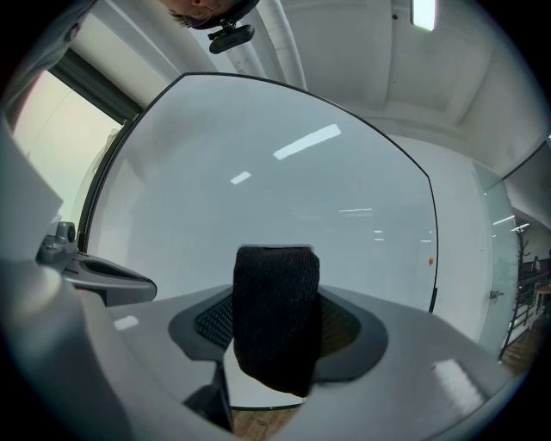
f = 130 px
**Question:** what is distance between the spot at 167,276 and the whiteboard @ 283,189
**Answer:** ~256 millimetres

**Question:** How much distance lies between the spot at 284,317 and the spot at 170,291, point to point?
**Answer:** ~208 millimetres

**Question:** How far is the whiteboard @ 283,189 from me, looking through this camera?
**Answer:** ~240 millimetres

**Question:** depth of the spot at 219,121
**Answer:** ~239 millimetres

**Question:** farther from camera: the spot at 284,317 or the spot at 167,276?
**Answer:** the spot at 167,276

